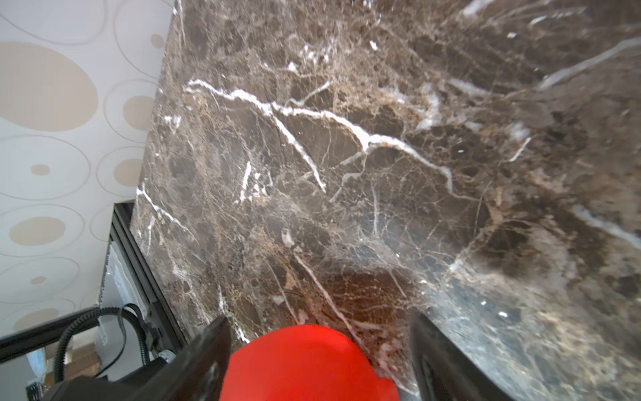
| pixel column 360, row 194 vs pixel column 280, row 155 nearer camera | pixel column 360, row 194 |
| closer one (pixel column 236, row 21, pixel column 404, row 19) | pixel column 404, row 19 |
| pixel column 412, row 268 depth (from camera) (m) | 0.143 |
| pixel column 444, row 183 distance from viewpoint (m) | 0.131 |
| camera-to-pixel column 86, row 379 distance (m) | 0.153 |
